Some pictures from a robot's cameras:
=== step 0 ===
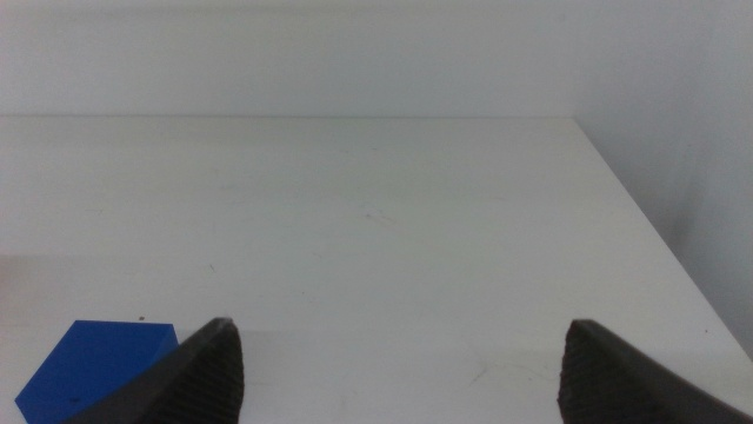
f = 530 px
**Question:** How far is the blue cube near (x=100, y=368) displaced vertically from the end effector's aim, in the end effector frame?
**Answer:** Roughly 76 millimeters down.

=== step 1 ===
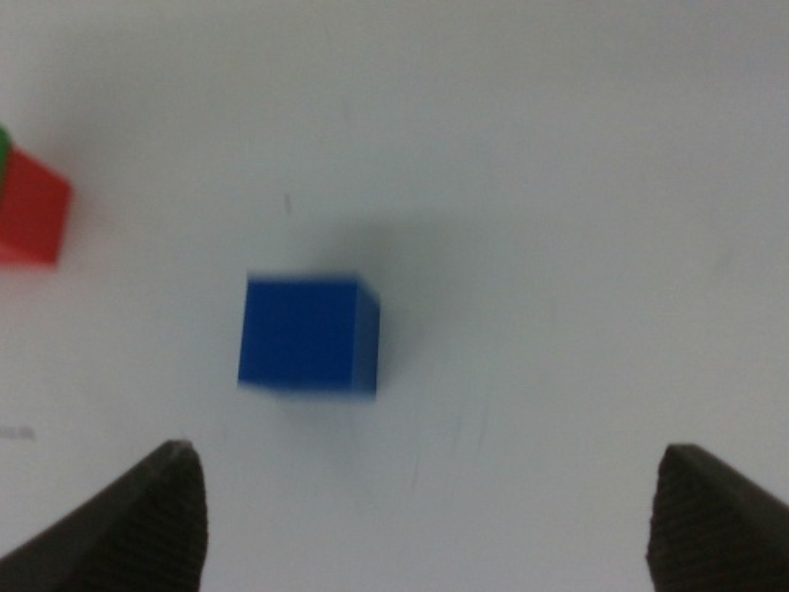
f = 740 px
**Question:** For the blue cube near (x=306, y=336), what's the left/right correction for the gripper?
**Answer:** Approximately 40 millimeters to the left.

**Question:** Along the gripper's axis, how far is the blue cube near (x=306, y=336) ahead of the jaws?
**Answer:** 183 millimeters forward.

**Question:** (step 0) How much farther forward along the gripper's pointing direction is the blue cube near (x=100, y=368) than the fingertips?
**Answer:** Around 99 millimeters to go.

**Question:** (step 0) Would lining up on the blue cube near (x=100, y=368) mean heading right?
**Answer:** No

